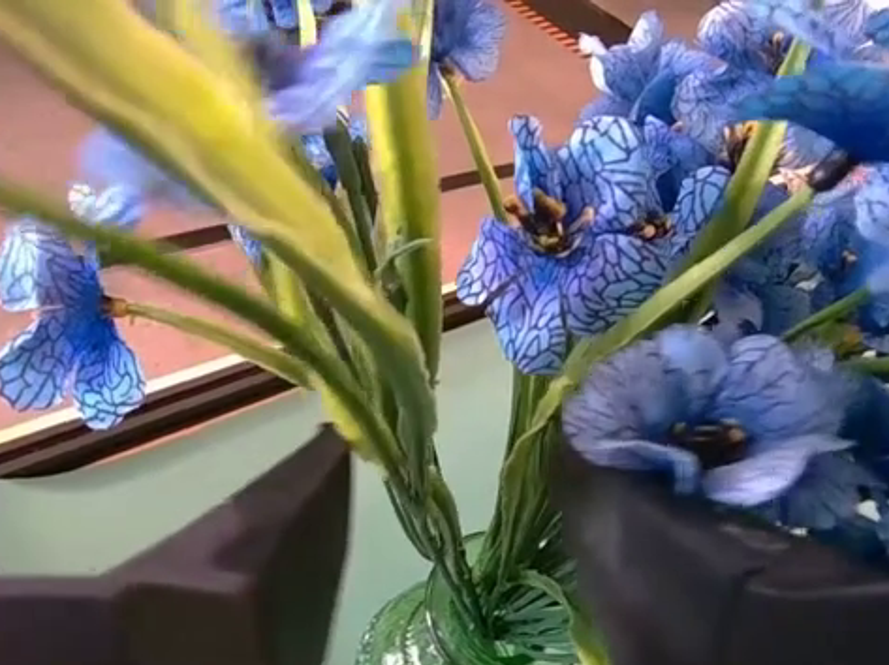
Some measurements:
Give the two-axis move, ignoring depth, that centers the gripper on the green stem at [816, 322].
1. 2.0 in to the right / 1.1 in up 2. 2.0 in to the left / 1.1 in down 3. 2.0 in to the right / 1.1 in down 4. 2.0 in to the left / 1.1 in up
1.

How far is the green stem at [816, 322] from where the picture was taken?
1. 2.2 in 2. 0.8 in 3. 3.6 in 4. 1.4 in
3.

